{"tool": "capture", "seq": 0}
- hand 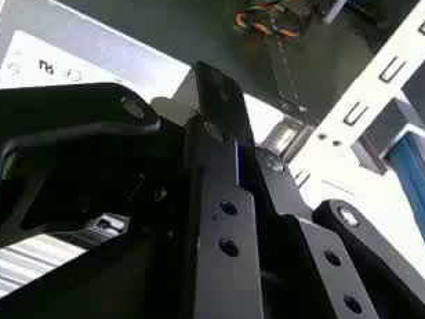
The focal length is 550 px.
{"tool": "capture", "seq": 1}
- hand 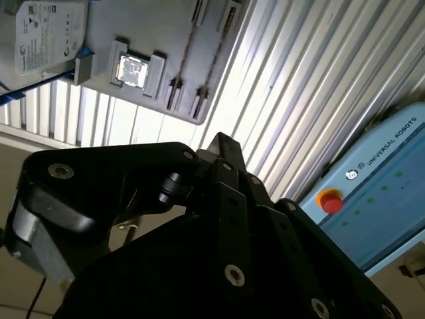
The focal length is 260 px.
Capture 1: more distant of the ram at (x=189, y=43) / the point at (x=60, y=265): the ram at (x=189, y=43)
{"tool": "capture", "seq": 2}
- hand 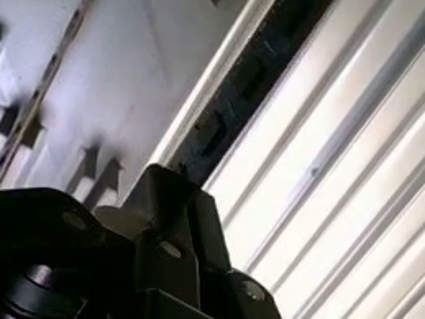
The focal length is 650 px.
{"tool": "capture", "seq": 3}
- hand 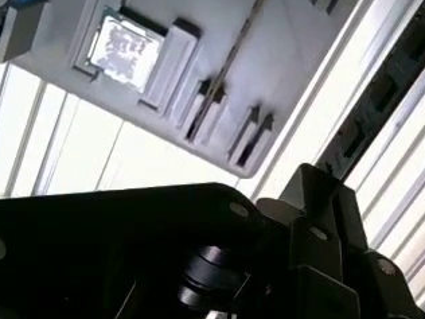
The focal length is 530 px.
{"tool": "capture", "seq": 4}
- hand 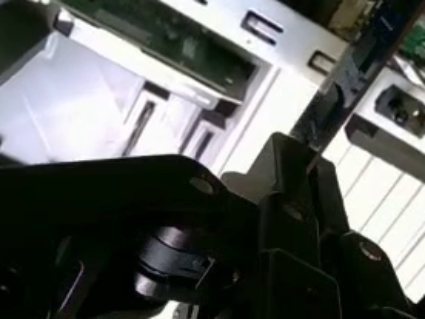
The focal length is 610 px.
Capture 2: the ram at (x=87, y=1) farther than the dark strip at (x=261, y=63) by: 0.088m
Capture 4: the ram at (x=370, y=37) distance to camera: 0.145m
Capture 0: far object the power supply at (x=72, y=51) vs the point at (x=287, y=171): the power supply at (x=72, y=51)
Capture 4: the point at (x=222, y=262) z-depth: 0.107m
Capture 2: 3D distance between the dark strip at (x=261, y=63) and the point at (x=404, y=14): 0.131m
